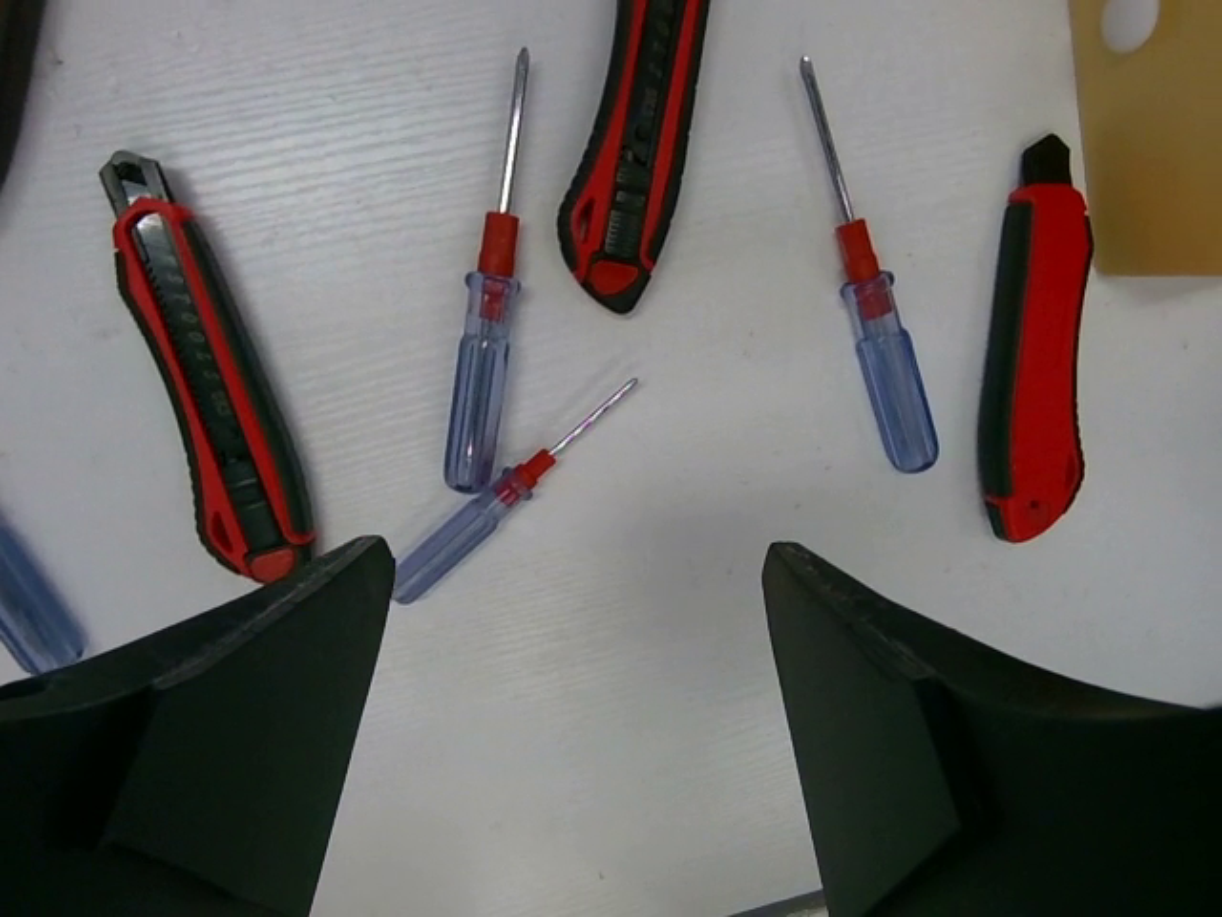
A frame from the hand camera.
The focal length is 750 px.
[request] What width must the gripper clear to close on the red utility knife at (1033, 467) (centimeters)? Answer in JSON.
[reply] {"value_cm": 3.3}
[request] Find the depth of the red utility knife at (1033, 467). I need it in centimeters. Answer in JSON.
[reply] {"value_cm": 30.0}
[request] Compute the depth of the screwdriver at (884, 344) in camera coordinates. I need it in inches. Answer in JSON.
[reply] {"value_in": 11.3}
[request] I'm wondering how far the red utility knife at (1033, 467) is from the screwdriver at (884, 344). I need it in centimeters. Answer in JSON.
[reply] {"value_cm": 8.2}
